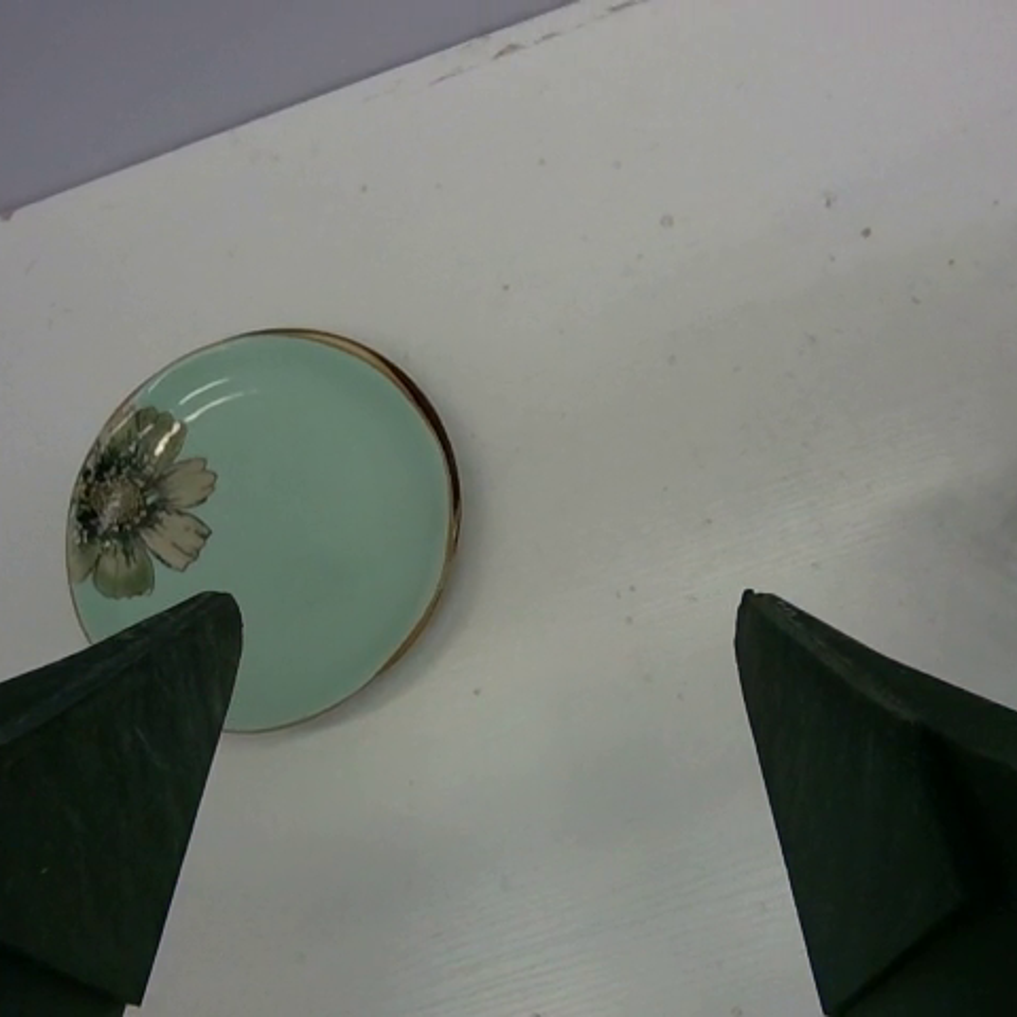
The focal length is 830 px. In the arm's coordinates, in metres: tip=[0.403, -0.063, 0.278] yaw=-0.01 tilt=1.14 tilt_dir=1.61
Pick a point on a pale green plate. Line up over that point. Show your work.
Pale green plate: pixel (268, 532)
Where the gripper would land: (562, 691)
Gap right in the picture: about -0.149 m
Gap up in the picture: about 0.080 m
Picture right, in the arm's axes = (cos(yaw), sin(yaw)) = (cos(-0.01), sin(-0.01)) = (1.000, -0.010)
Picture up, in the arm's axes = (-sin(yaw), cos(yaw)) = (0.010, 1.000)
Move = gap right * picture right + gap up * picture up = -0.149 * (1.000, -0.010) + 0.080 * (0.010, 1.000) = (-0.148, 0.081) m
Target = tip + move = (0.403, -0.063) + (-0.148, 0.081) = (0.255, 0.018) m
Distance to move = sqrt((-0.148)^2 + 0.081^2) = 0.169 m
Lined up before the move (within 0.02 m)? 0.169 >= 0.02, so no
